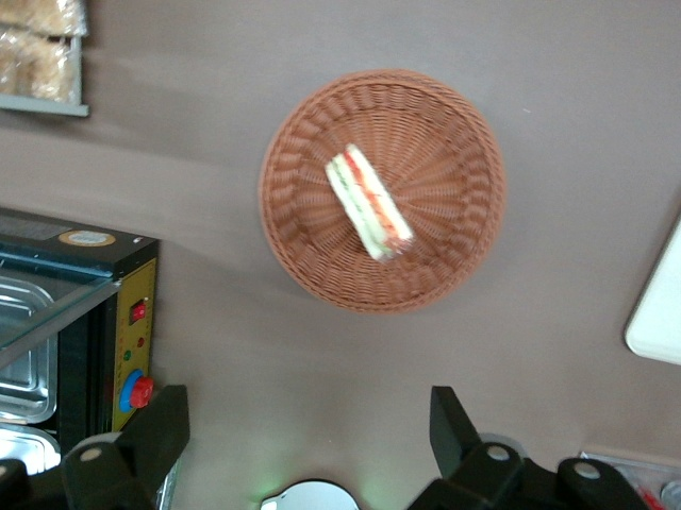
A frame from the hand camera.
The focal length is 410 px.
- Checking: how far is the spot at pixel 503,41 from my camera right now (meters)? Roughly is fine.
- 0.49 m
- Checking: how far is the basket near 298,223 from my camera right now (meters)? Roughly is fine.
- 0.55 m
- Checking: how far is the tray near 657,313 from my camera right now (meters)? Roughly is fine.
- 0.58 m
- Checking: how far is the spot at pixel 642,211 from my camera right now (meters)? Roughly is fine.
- 0.55 m
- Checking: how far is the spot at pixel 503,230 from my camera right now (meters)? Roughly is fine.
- 0.56 m
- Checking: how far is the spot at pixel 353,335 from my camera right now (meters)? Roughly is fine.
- 0.61 m
